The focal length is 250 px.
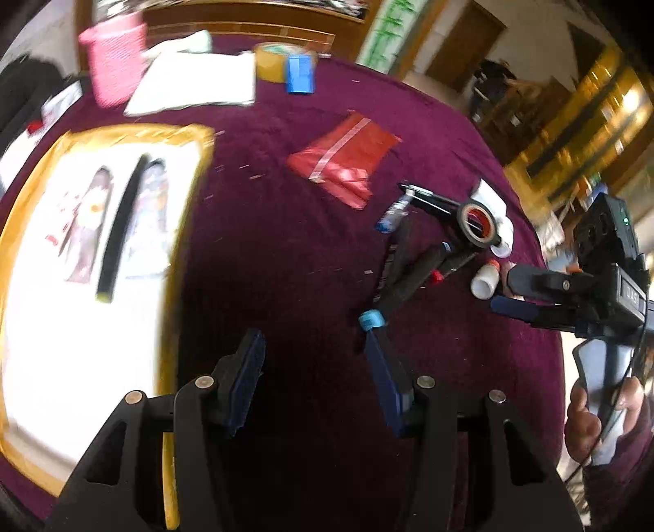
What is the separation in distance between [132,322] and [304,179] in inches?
7.80

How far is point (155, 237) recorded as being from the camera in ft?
0.516

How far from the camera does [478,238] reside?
0.235 meters

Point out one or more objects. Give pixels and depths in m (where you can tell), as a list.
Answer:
- gold-edged white tray [191, 135]: 0.178 m
- yellow tape roll [269, 61]: 0.294 m
- pink knitted holder [114, 61]

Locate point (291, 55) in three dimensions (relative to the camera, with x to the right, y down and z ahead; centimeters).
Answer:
(-3.5, -31.8, 27.4)

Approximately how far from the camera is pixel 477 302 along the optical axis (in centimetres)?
23.7

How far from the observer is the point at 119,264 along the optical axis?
14.7cm

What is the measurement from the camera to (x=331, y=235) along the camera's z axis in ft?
0.717

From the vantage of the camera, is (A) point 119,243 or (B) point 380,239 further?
(B) point 380,239

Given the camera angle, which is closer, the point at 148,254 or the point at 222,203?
the point at 148,254

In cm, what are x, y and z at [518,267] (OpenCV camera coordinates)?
(12.0, -0.1, 11.3)

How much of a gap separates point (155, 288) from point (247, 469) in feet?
0.459

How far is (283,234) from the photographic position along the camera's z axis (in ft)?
0.677

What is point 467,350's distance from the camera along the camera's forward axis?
0.208 meters

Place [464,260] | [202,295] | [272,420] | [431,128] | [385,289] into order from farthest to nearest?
[431,128]
[464,260]
[385,289]
[202,295]
[272,420]

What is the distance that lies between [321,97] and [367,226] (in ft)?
0.825

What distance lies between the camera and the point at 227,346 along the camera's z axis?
0.158 metres
